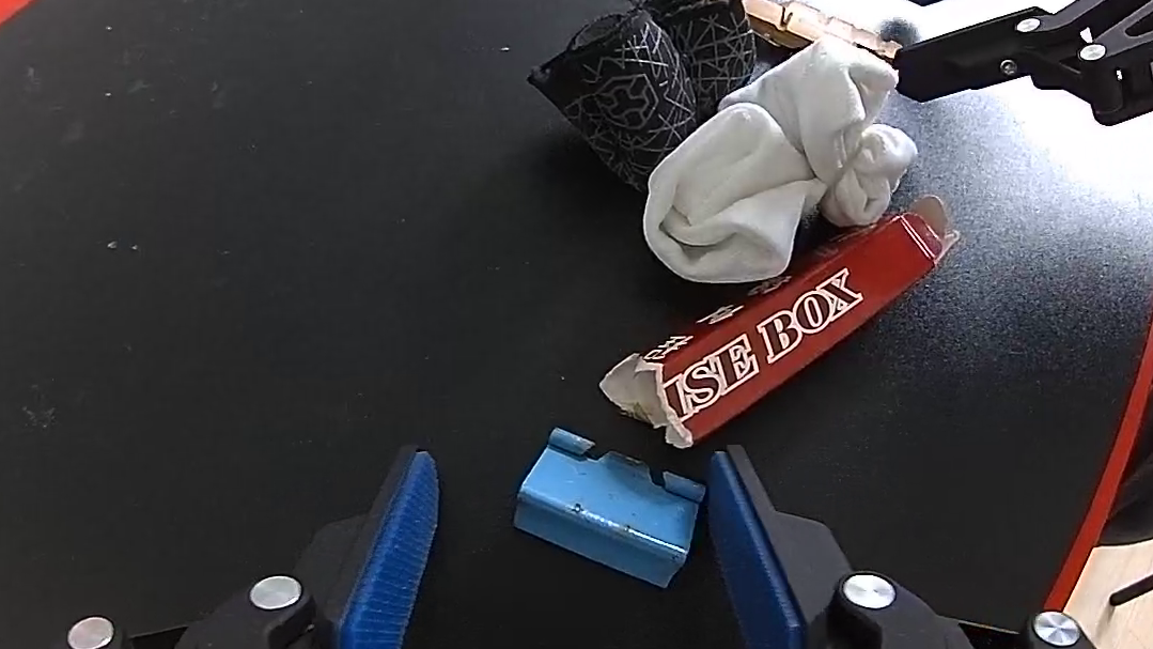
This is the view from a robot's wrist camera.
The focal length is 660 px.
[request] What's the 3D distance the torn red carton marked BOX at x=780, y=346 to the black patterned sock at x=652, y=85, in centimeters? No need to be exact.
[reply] 6 centimeters.
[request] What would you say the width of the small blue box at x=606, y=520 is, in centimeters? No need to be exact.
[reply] 2 centimeters.
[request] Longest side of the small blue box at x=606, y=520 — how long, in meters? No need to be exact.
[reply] 0.03 meters.
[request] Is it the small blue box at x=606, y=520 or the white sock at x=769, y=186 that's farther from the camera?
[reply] The white sock.
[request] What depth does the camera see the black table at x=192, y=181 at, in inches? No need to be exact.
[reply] 6 inches.
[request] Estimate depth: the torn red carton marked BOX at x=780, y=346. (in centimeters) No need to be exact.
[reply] 13 centimeters.
